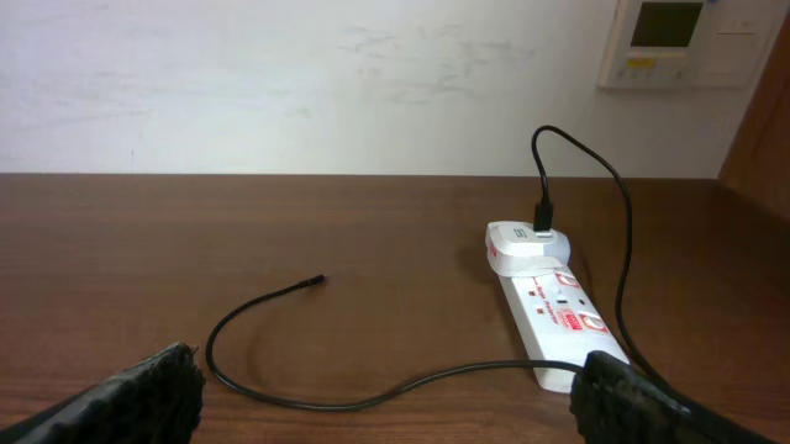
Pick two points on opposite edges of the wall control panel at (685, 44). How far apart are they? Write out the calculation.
Real size ~ 22.3 cm
Endpoints: (607, 44), (764, 44)
Size in pixels = 764 - 607 = 157 px
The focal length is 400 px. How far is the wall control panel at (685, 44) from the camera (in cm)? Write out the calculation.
Depth = focal length * real size / size in pixels = 400 * 22.3 / 157 = 56.8 cm
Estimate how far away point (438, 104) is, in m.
0.58
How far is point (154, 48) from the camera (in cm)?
53.0
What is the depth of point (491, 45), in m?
0.54
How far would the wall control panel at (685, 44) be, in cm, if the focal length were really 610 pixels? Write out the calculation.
Depth = focal length * real size / size in pixels = 610 * 22.3 / 157 = 86.6 cm
